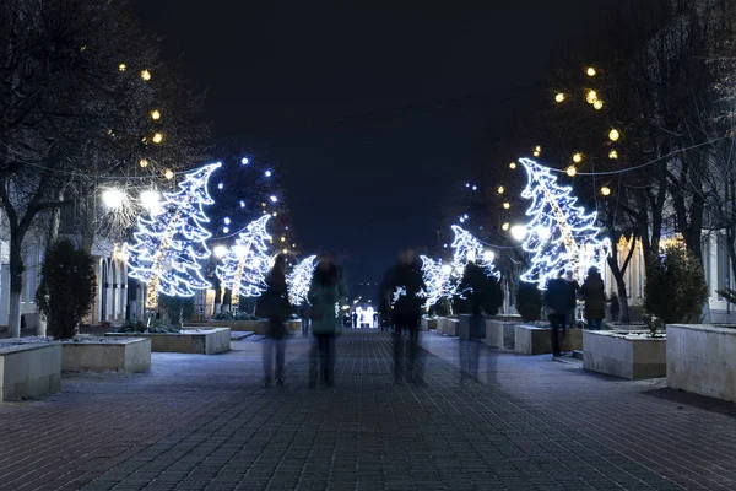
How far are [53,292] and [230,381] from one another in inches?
170

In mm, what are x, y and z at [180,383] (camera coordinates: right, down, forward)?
(-2842, 2097, 19469)

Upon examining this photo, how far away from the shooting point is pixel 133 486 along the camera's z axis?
28.6ft

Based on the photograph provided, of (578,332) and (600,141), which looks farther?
(600,141)

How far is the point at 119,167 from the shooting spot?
36562 mm

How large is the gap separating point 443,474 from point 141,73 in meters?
28.2

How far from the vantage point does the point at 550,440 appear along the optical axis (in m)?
11.6

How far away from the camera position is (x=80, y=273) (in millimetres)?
22641

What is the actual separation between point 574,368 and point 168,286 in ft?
77.8

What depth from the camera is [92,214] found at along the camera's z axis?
38844mm

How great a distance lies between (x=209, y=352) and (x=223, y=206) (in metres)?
42.2

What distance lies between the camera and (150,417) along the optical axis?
13.6 m

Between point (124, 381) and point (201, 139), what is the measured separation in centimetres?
2925

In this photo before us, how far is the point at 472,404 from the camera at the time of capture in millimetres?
15508

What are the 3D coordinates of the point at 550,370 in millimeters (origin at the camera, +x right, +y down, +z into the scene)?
(3354, 2292, 23594)

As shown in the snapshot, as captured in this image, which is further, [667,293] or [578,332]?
[578,332]

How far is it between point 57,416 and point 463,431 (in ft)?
14.6

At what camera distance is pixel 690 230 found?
37531mm

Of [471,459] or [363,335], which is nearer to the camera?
[471,459]

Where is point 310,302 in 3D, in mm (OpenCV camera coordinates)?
(-834, 834, 18734)

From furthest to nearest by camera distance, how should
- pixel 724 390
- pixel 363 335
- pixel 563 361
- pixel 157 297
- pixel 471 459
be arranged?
pixel 363 335 → pixel 157 297 → pixel 563 361 → pixel 724 390 → pixel 471 459

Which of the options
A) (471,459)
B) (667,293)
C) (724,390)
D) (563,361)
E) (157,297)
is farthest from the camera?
(157,297)

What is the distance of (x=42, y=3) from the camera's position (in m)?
21.5
